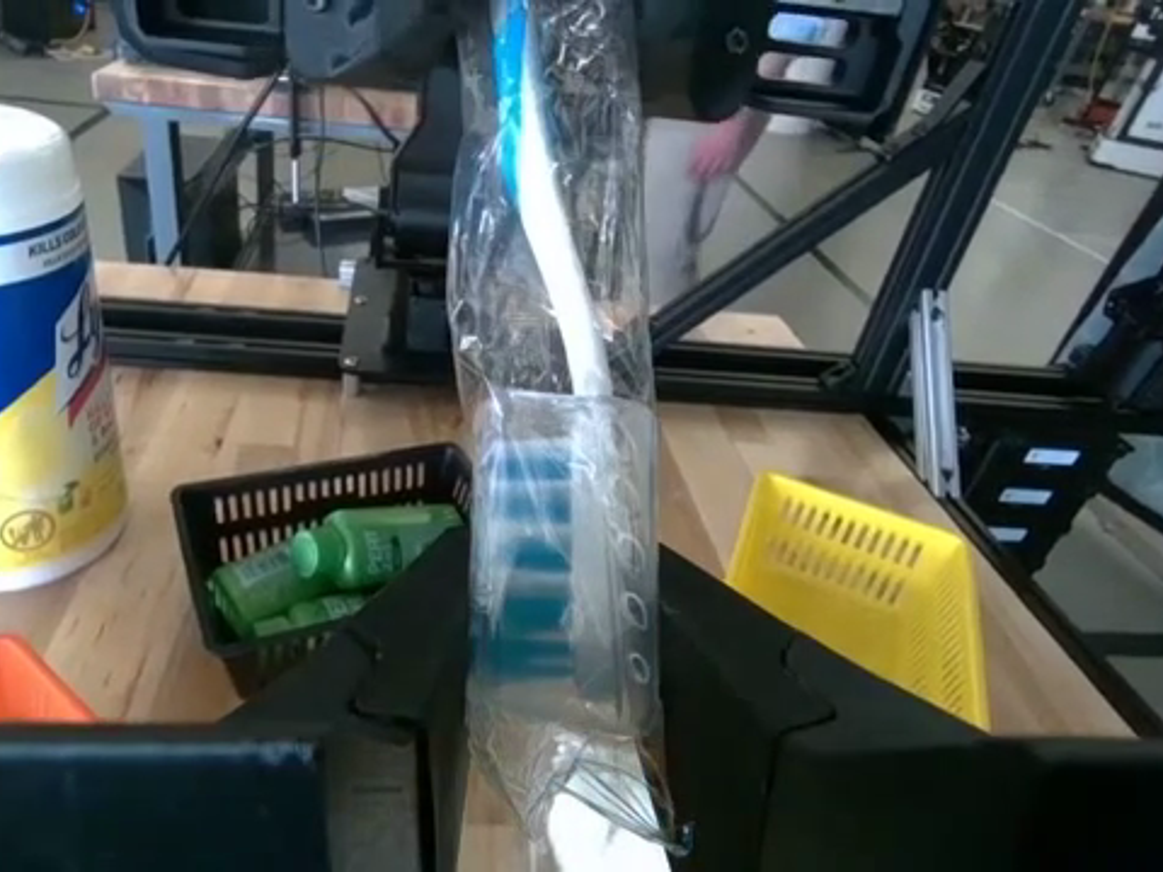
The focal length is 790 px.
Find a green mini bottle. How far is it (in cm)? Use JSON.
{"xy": [260, 584], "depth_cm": 37.6}
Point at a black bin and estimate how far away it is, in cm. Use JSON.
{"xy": [243, 512], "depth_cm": 41.1}
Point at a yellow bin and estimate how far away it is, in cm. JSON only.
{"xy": [851, 570], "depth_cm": 45.4}
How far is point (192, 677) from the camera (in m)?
0.37
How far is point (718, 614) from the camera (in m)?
0.08
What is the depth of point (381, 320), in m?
0.64
